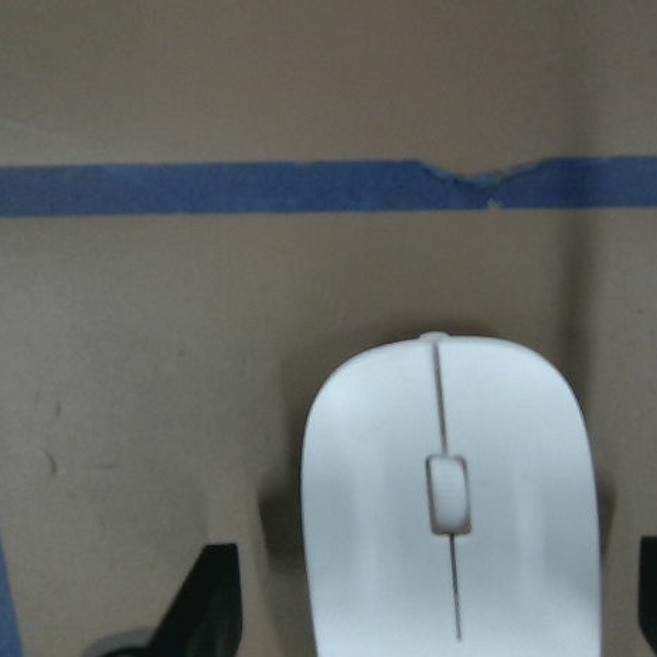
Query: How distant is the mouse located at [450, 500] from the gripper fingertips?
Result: 0.041 metres
